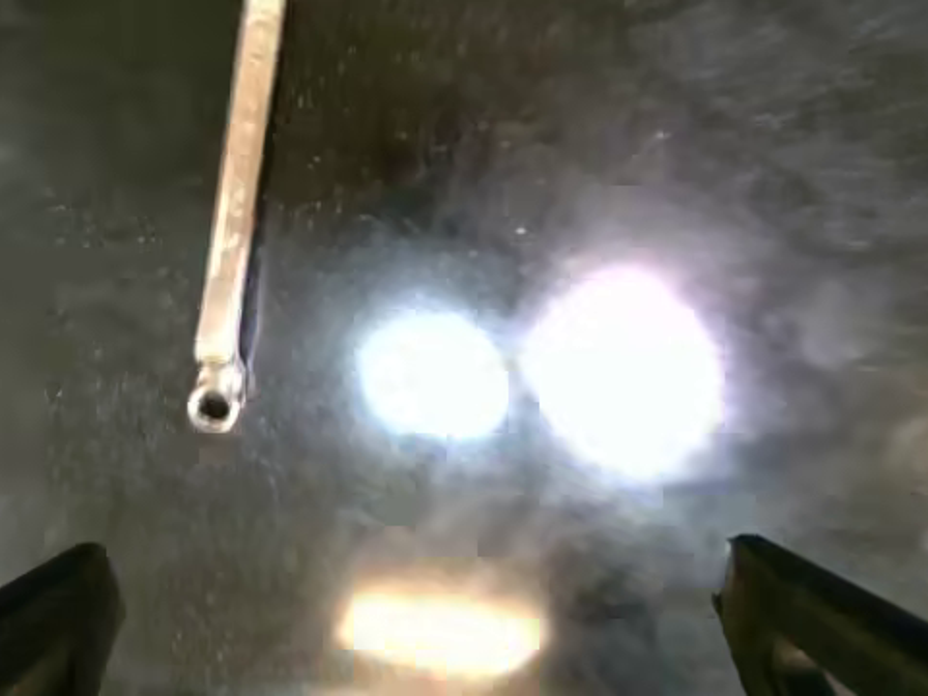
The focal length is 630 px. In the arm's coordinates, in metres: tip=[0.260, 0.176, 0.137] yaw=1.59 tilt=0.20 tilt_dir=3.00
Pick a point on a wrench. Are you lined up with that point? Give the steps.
Wrench: at (215, 403)
Going straight down, the gripper lands at: (416, 350)
Error right in the image ~ -0.074 m
Error up in the image ~ -0.021 m
Image right, in the arm's axes = (cos(yaw), sin(yaw)) = (cos(1.59), sin(1.59)) = (-0.019, 1.000)
Image up, in the arm's axes = (-sin(yaw), cos(yaw)) = (-1.000, -0.019)
Move = error right * image right + error up * image up = -0.074 * (-0.019, 1.000) + (-0.021) * (-1.000, -0.019) = (0.022, -0.074) m
Goal = tip + move = (0.260, 0.176) + (0.022, -0.074) = (0.282, 0.102) m
Distance to move = sqrt(0.022**2 + (-0.074)**2) = 0.077 m
Lined up (within 0.02 m)? 0.077 >= 0.02, so no
